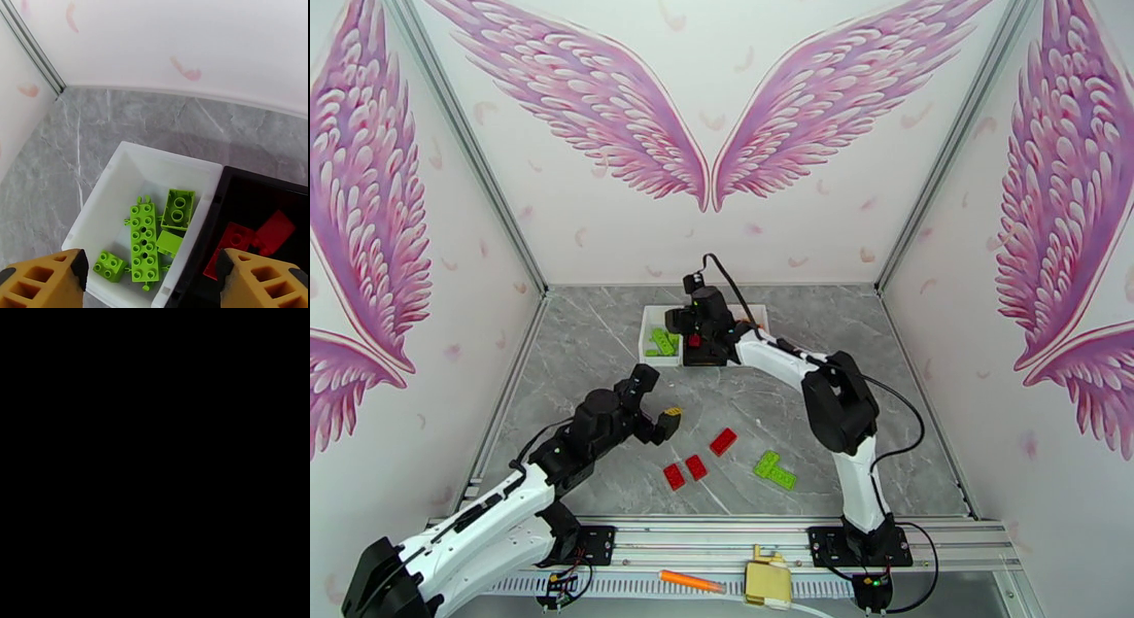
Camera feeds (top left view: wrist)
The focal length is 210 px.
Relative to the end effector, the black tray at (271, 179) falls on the right.
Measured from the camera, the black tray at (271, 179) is 7 in away.
